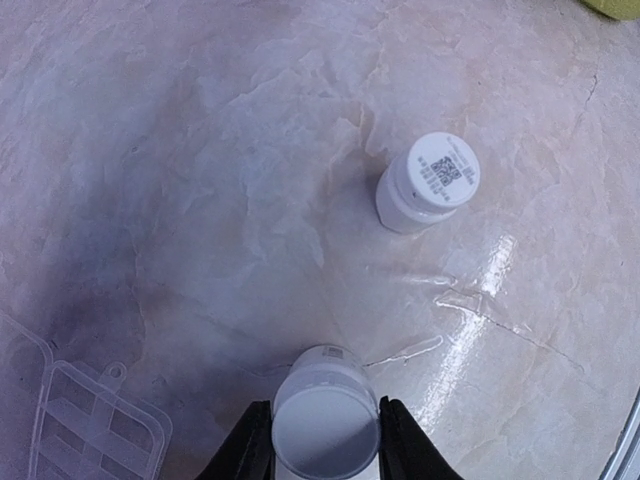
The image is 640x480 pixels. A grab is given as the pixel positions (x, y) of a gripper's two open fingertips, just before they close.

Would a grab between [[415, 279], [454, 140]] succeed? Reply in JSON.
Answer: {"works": true}

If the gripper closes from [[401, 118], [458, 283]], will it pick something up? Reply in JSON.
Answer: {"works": true}

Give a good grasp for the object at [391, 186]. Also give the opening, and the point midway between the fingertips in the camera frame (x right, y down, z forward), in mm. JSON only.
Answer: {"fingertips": [[368, 155], [463, 239]], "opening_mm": 50, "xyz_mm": [37, -17, 132]}

